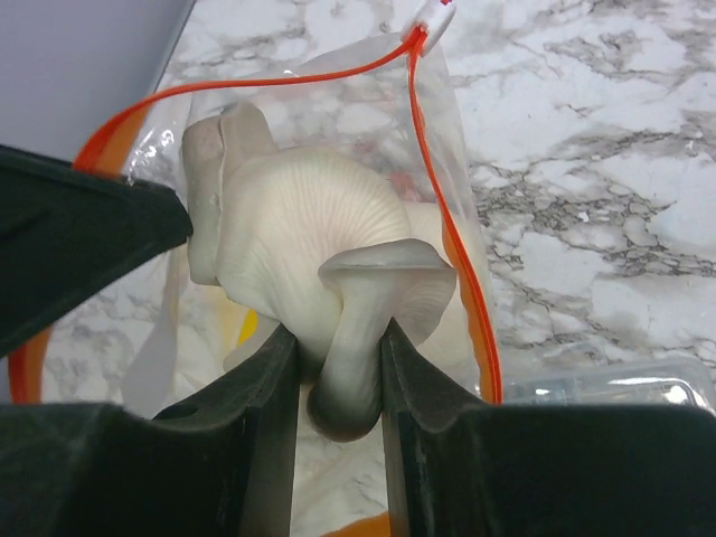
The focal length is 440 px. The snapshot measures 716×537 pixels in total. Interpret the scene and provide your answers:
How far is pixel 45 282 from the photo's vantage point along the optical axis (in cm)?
10.6

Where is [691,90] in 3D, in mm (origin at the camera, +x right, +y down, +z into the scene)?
(240, -131, 315)

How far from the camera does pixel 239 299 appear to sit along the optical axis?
0.435 feet

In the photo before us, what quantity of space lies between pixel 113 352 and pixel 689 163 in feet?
1.669

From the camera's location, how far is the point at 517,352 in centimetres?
30.8

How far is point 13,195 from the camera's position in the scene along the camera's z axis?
10.0 cm

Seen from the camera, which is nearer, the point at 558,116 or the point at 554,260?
the point at 554,260

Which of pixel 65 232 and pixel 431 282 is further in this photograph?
pixel 431 282

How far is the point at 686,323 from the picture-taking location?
28.1 cm

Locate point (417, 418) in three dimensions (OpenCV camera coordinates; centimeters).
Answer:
(0.9, 2.2, 6.7)

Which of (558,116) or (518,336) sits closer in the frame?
(518,336)

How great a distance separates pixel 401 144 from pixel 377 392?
29.4cm

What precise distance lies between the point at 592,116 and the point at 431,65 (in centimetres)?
14.3

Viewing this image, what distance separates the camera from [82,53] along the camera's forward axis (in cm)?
46.5

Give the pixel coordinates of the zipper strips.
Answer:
(449,234)

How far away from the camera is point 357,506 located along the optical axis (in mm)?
317

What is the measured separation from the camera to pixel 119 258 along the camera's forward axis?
11.7 centimetres

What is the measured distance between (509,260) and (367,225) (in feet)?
0.735
